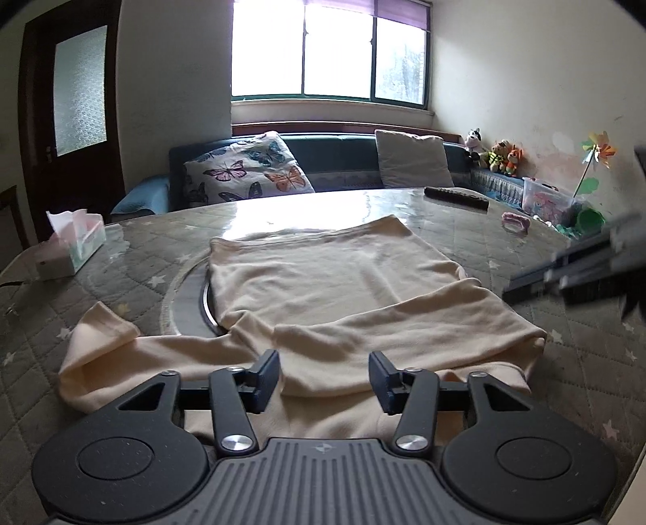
[request] Going by depth from the camera, is the spot at (x=353, y=87) the nearer one relative to the spot at (x=201, y=233)?
[reply] no
[request] Taking the spot at (x=553, y=372) as the reference, how far behind it is the spot at (x=299, y=48) in depth? I need it in metres. Just the number.
[reply] 1.88
[request] Find the depth of the spot at (x=332, y=414). I need it in metres. Just the number.
[reply] 0.18
[request] Camera-to-spot at (x=433, y=102) range? I need it in metres. Just the number.
[reply] 2.59
